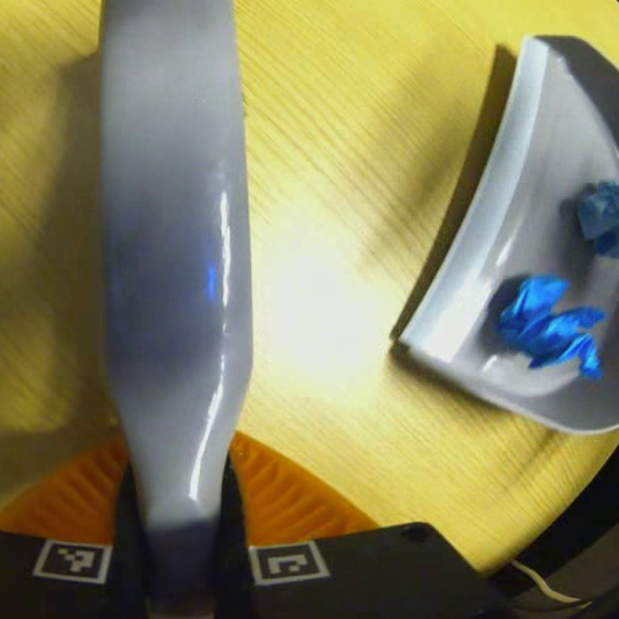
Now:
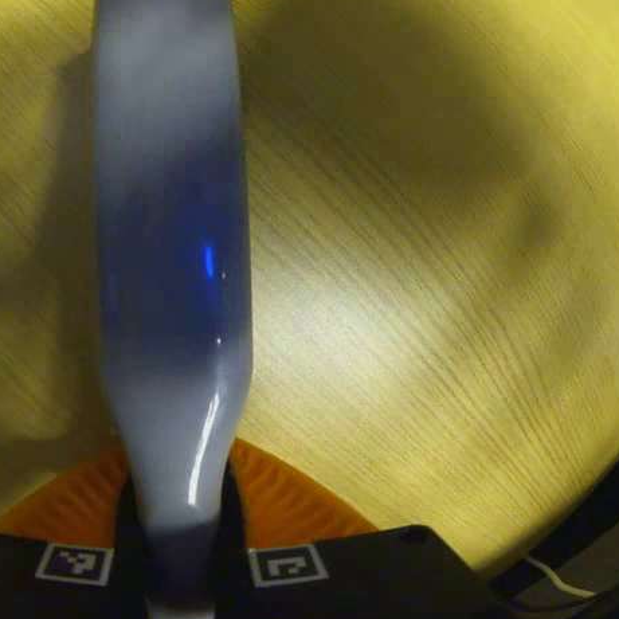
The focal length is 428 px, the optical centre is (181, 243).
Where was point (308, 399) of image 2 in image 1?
[306, 377]
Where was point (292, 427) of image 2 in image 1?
[287, 417]
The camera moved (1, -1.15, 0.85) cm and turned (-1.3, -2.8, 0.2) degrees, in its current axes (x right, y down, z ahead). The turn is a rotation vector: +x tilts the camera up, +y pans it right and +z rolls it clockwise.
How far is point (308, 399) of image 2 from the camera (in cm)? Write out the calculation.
Same point in image 1: (306, 377)
Lens distortion: too large to triangulate
Depth ≈ 15.7 cm
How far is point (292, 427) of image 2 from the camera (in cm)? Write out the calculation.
Same point in image 1: (287, 417)
Lens distortion: too large to triangulate
Depth ≈ 15.7 cm
